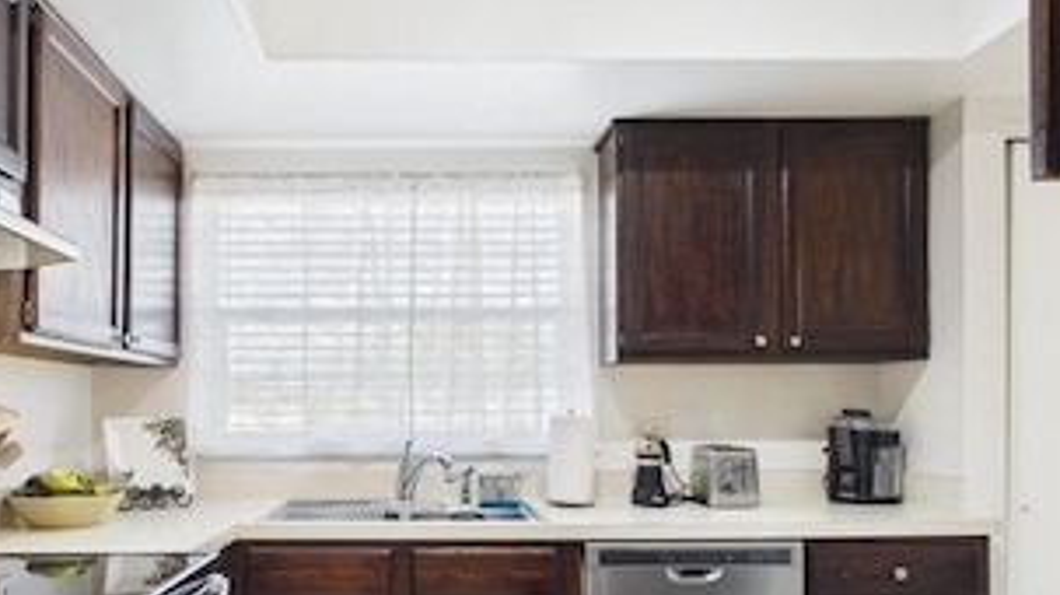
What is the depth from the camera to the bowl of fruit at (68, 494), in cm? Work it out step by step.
Opposite edges: (5, 498), (119, 498)
Actual span across the view ~ 30.4 cm
Span in the image = 119 - 5 = 114 px
Focal length ~ 1040 px
Distance = focal length * actual span / span in the image = 1040 * 30.4 / 114 = 277.3 cm
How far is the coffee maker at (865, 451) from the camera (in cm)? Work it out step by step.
Opposite edges: (863, 410), (863, 504)
Actual span across the view ~ 29.2 cm
Span in the image = 504 - 410 = 94 px
Distance = focal length * actual span / span in the image = 1040 * 29.2 / 94 = 323.1 cm
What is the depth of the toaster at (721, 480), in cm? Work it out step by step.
Opposite edges: (690, 476), (760, 476)
Actual span across the view ~ 22.3 cm
Span in the image = 760 - 690 = 70 px
Distance = focal length * actual span / span in the image = 1040 * 22.3 / 70 = 331.3 cm
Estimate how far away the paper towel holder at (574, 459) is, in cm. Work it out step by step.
Opposite edges: (571, 412), (570, 507)
Actual span across the view ~ 30.1 cm
Span in the image = sqrt((571 - 570)**2 + (507 - 412)**2) = 95 px
Distance = focal length * actual span / span in the image = 1040 * 30.1 / 95 = 329.5 cm
